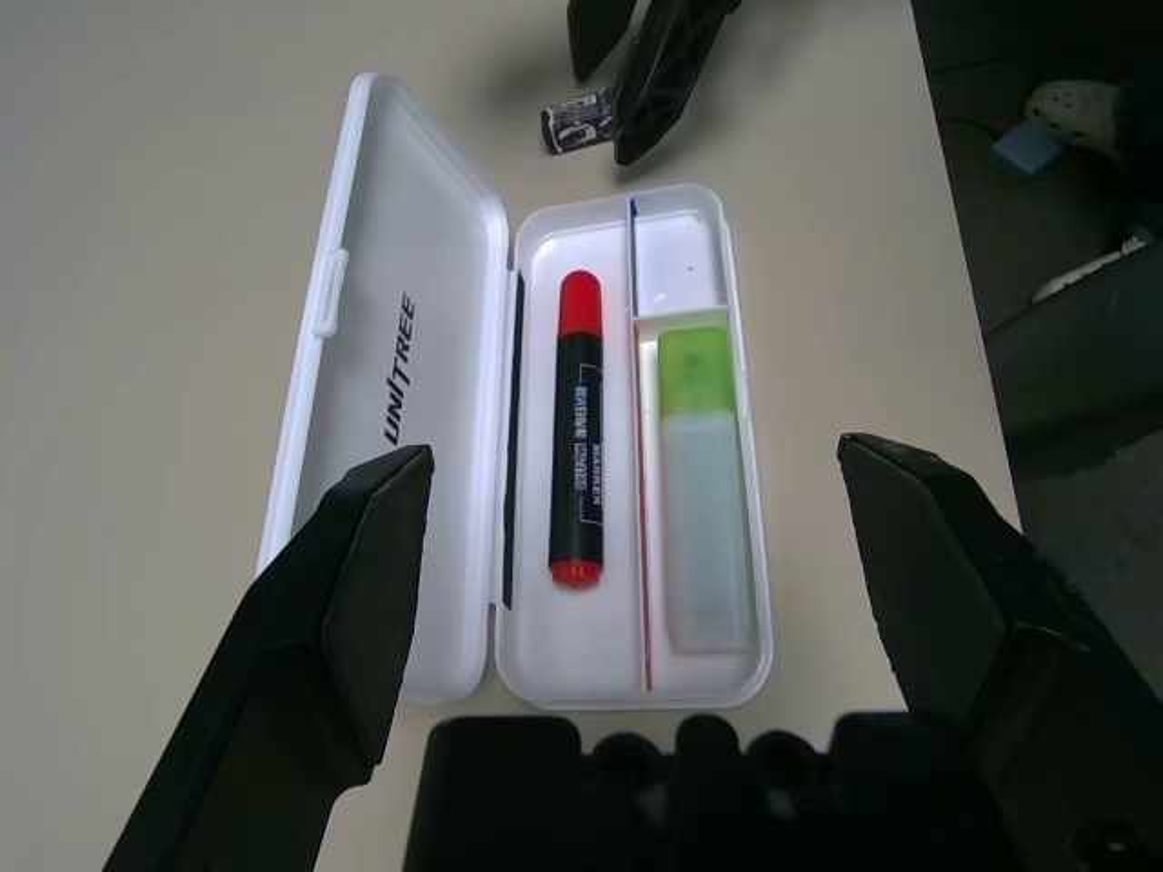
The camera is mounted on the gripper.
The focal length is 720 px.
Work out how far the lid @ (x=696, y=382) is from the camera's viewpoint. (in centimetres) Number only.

25.3

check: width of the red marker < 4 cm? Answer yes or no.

Yes.

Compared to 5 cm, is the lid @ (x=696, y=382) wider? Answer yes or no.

No.

